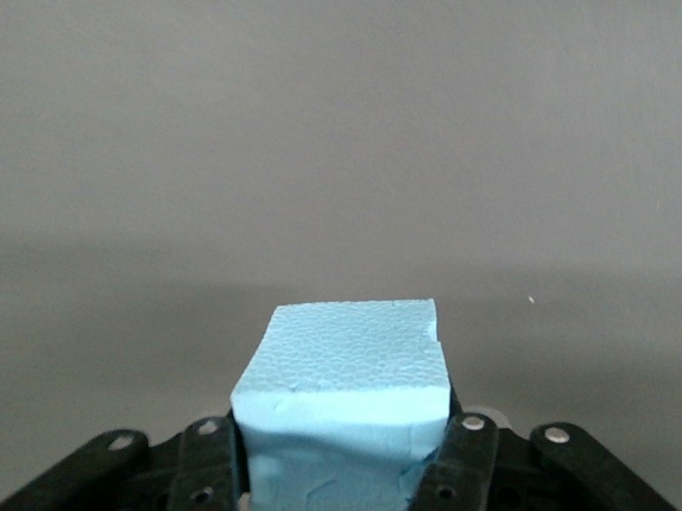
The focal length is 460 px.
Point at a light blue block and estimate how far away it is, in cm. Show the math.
Pixel: (341, 392)
Endpoints: (233, 410), (448, 404)
Span in the image = sqrt((448 - 233)**2 + (410 - 404)**2) = 215 px
Real span ~ 5.4 cm
Depth = focal length * real span / span in the image = 460 * 5.4 / 215 = 11.6 cm
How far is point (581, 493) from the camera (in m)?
0.092
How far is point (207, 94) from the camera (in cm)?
30.8
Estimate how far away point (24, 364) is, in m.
0.335
